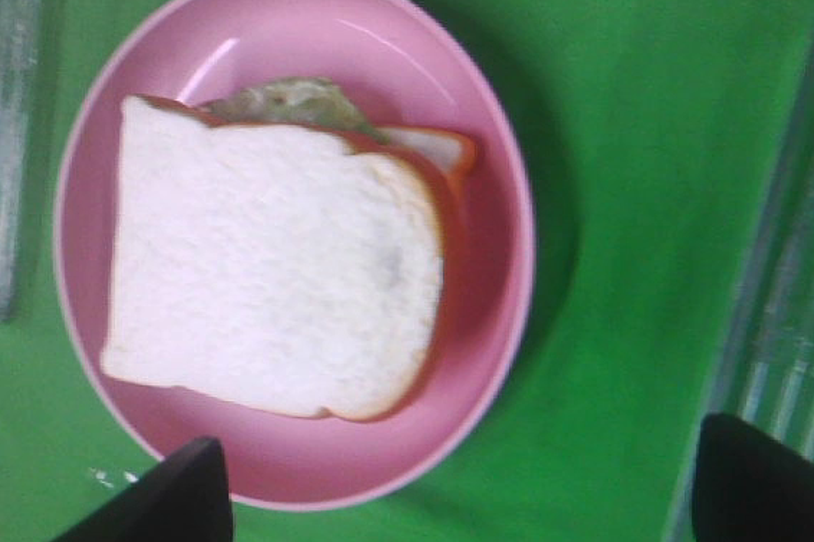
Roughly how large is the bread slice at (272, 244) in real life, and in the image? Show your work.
Real size ~ 10.0 cm
Edges: (244, 405), (294, 126)
Size in pixels = sqrt((294 - 244)**2 + (405 - 126)**2) = 283 px
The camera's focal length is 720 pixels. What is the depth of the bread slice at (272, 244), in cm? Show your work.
Distance = focal length * real size / size in pixels = 720 * 10.0 / 283 = 25.4 cm
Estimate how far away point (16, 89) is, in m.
0.346
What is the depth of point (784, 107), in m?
0.242
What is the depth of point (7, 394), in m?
0.372
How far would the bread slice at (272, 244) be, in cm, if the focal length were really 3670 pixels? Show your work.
Distance = focal length * real size / size in pixels = 3670 * 10.0 / 283 = 129.7 cm
